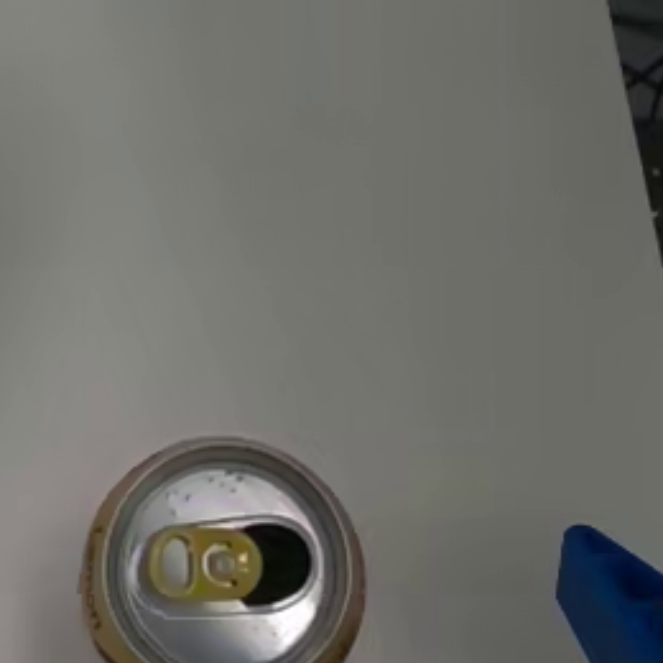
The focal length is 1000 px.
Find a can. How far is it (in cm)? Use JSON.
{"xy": [202, 582], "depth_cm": 21.7}
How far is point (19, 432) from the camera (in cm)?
35.9
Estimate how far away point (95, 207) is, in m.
0.402
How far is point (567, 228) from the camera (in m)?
0.401
